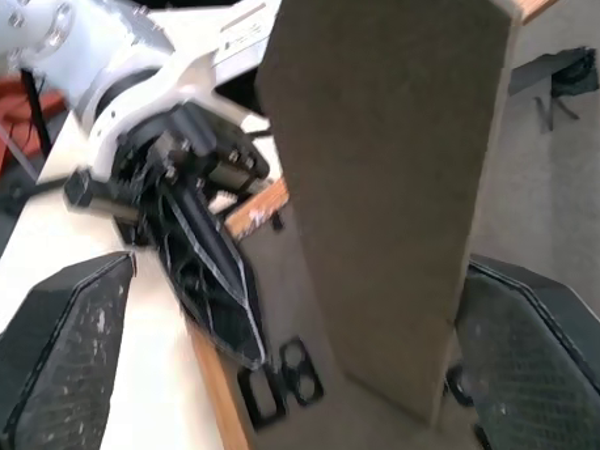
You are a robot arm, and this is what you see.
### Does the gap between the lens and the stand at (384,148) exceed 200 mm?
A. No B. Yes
A. No

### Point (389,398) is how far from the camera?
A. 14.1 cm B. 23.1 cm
A. 14.1 cm

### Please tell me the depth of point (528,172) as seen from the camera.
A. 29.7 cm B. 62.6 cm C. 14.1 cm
C. 14.1 cm

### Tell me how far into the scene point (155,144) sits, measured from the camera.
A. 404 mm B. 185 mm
B. 185 mm

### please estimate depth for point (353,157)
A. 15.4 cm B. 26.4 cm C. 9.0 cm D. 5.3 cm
C. 9.0 cm

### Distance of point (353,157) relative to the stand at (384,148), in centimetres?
0.7 cm

